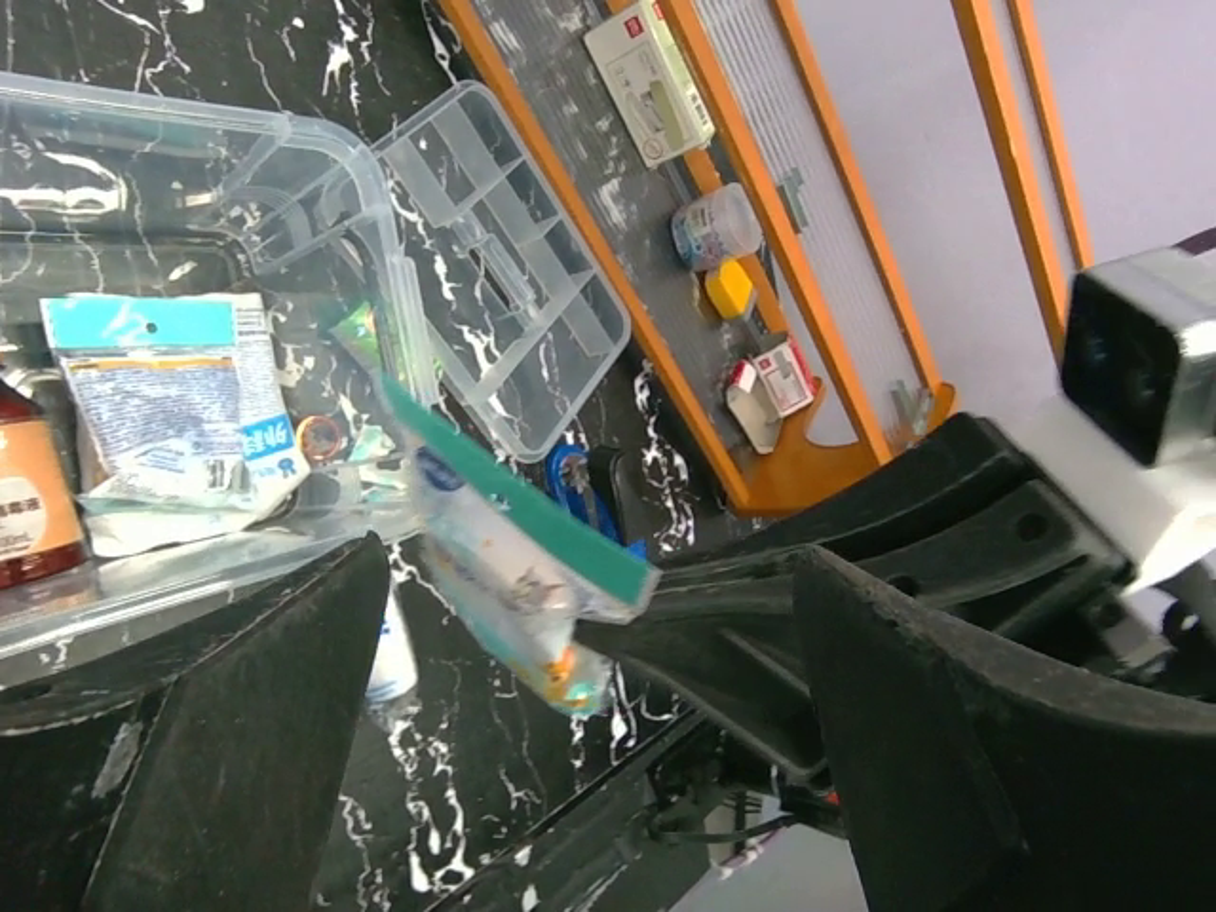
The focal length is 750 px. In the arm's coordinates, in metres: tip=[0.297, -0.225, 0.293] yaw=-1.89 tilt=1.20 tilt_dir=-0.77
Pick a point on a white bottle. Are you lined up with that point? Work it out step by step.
White bottle: pixel (394, 669)
Spot straight below the gripper: (189, 555)
Gap right in the picture ≈ 0.114 m
Gap up in the picture ≈ -0.058 m
Picture right, in the arm's axes = (cos(yaw), sin(yaw)) = (cos(-1.89), sin(-1.89)) = (-0.314, -0.949)
Picture up, in the arm's axes = (-sin(yaw), cos(yaw)) = (0.949, -0.314)
Move = gap right × picture right + gap up × picture up = 0.114 × (-0.314, -0.949) + (-0.058) × (0.949, -0.314) = (-0.091, -0.090) m
Target = tip + move = (0.297, -0.225) + (-0.091, -0.090) = (0.206, -0.315) m
Distance to move = √((-0.091)² + (-0.090)²) = 0.128 m
Lined up (within 0.02 m)? 0.128 ≥ 0.02, so no
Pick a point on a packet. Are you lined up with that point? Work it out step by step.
Packet: pixel (517, 565)
Spot straight below the gripper: (189, 555)
Gap right in the picture ≈ 0.013 m
Gap up in the picture ≈ -0.002 m
Picture right, in the arm's axes = (cos(yaw), sin(yaw)) = (cos(-1.89), sin(-1.89)) = (-0.314, -0.949)
Picture up, in the arm's axes = (-sin(yaw), cos(yaw)) = (0.949, -0.314)
Move = gap right × picture right + gap up × picture up = 0.013 × (-0.314, -0.949) + (-0.002) × (0.949, -0.314) = (-0.006, -0.012) m
Target = tip + move = (0.297, -0.225) + (-0.006, -0.012) = (0.291, -0.237) m
Distance to move = √((-0.006)² + (-0.012)²) = 0.013 m
Lined up (within 0.02 m)? 0.013 < 0.02, so yes
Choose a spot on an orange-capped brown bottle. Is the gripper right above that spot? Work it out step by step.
Orange-capped brown bottle: pixel (40, 527)
Spot straight below the gripper: (189, 555)
Gap right in the picture ≈ -0.047 m
Gap up in the picture ≈ 0.011 m
Picture right, in the arm's axes = (cos(yaw), sin(yaw)) = (cos(-1.89), sin(-1.89)) = (-0.314, -0.949)
Picture up, in the arm's axes = (-sin(yaw), cos(yaw)) = (0.949, -0.314)
Move = gap right × picture right + gap up × picture up = -0.047 × (-0.314, -0.949) + 0.011 × (0.949, -0.314) = (0.025, 0.041) m
Target = tip + move = (0.297, -0.225) + (0.025, 0.041) = (0.322, -0.184) m
Distance to move = √(0.025² + 0.041²) = 0.048 m
Lined up (within 0.02 m)? 0.048 ≥ 0.02, so no
